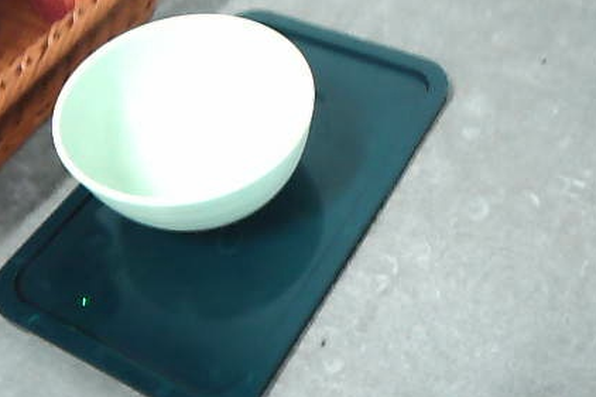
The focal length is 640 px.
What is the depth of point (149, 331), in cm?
32.7
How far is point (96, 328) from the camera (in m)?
0.33
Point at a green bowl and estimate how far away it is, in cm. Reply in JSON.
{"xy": [182, 117], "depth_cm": 36.8}
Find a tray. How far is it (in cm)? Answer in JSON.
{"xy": [192, 318], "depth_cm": 32.9}
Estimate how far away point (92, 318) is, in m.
0.33
